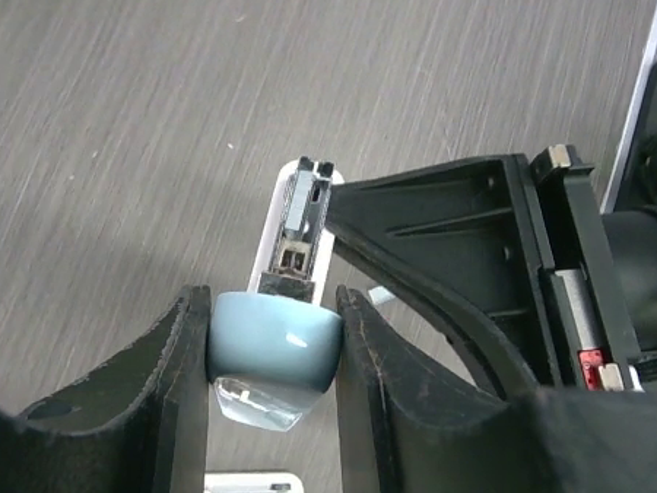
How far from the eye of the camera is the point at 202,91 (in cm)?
39.5

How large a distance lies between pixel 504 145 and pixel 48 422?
43.9cm

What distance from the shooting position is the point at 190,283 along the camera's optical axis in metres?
0.38

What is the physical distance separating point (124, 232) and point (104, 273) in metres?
0.03

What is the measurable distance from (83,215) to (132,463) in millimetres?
336

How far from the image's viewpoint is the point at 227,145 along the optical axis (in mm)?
396

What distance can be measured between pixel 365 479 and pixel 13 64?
0.38m

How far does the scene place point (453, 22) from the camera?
1.494 ft

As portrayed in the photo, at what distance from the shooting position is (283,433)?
38.8cm

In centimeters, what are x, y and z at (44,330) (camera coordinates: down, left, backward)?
(5.3, 18.1, -35.2)

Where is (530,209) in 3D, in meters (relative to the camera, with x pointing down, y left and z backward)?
(-0.014, -0.075, -0.220)

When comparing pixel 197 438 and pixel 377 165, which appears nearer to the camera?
pixel 197 438

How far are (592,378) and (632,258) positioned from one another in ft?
0.17

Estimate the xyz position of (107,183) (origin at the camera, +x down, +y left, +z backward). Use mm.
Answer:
(-42, 148, -371)

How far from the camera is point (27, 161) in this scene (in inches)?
14.12

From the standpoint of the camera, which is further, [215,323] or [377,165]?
[377,165]

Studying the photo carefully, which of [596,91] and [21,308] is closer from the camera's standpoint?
[21,308]

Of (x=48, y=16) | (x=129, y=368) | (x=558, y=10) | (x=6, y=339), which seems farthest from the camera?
(x=558, y=10)

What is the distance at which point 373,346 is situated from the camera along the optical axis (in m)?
0.10

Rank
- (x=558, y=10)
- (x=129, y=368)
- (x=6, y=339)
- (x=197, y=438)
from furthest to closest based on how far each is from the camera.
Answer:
(x=558, y=10), (x=6, y=339), (x=197, y=438), (x=129, y=368)

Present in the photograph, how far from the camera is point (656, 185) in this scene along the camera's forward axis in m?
0.46

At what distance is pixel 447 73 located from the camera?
1.474 ft

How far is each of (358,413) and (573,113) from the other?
1.463 feet
